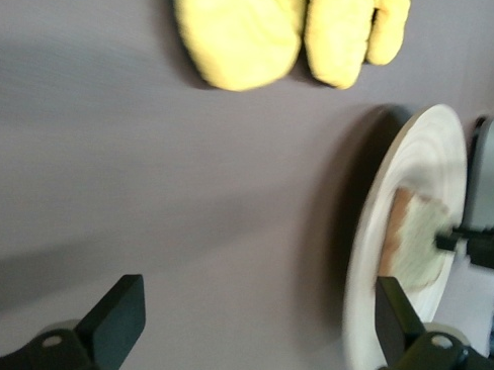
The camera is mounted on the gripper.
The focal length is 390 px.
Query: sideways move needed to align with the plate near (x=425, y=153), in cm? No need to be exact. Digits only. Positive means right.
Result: 16
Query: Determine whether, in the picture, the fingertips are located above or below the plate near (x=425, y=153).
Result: below
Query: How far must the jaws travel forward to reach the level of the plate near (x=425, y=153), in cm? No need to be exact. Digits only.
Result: 25
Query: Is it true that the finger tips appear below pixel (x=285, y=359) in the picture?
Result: no
